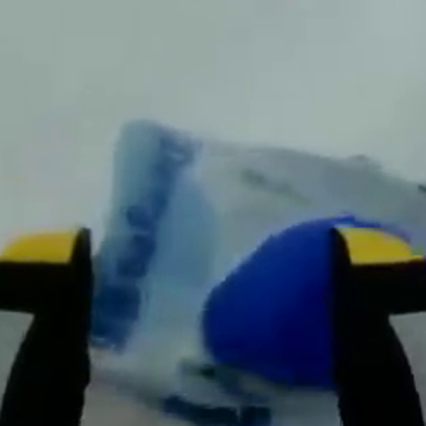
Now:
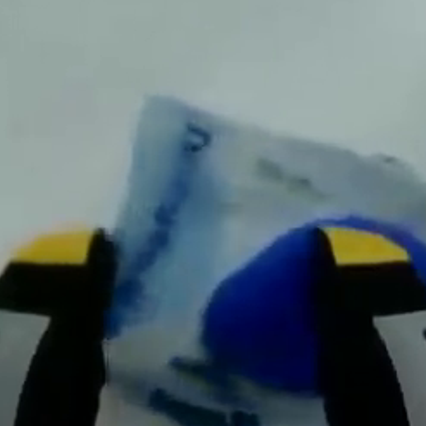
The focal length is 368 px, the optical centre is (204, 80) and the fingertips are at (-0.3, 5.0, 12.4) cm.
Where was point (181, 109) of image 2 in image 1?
[160, 130]
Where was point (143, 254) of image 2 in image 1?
[133, 264]
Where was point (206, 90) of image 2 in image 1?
[182, 111]
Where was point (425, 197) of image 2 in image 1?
[402, 192]
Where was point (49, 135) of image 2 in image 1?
[37, 161]
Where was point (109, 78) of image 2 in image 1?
[91, 107]
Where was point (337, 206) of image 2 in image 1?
[318, 209]
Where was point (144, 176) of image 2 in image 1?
[127, 193]
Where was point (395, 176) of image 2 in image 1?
[370, 176]
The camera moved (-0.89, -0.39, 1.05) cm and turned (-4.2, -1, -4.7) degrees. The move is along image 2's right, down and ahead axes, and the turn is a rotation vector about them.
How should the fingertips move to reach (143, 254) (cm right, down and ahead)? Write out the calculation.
Match in image 1: (133, 264)
Lens distortion: too large to triangulate
Depth ≈ 12.1 cm
Right of the camera ≈ -2.2 cm
Down from the camera ≈ 6.3 cm
From the fingertips = (right, down, depth) - fingertips = (-2.2, 6.3, 12.1) - (-0.3, 5.0, 12.4) = (-1.9, 1.3, -0.3) cm
Between the fingers? maybe
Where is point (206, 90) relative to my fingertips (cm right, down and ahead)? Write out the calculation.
Match in image 1: (182, 111)
Lens distortion: small
Without the rotation = (182, 111) rotated by (4.2, 1, 4.7) degrees = (187, 82)
Parallax in x = 187 - 206 = -19 px
Pixels from centre = 187 - 204 = -17 px
Depth = (focal length × move right - pixels from centre × move ahead) / parallax = (368 × (-0.89) - (-17) × 1.05) / (-19) = (-327.52 - (-17.85)) / (-19) = -309.67 / (-19) = 16.3 cm
Right of the camera = (x - centre x) × depth / focal length = (206 - 204) × 16.3 / 368 = 0.1 cm
Down from the camera = (y - centre y) × depth / focal length = (90 - 80) × 16.3 / 368 = 0.4 cm
From the fingertips = (right, down, depth) - fingertips = (0.1, 0.4, 16.3) - (-0.3, 5.0, 12.4) = (0.4, -4.6, 3.9) cm
Between the fingers? no
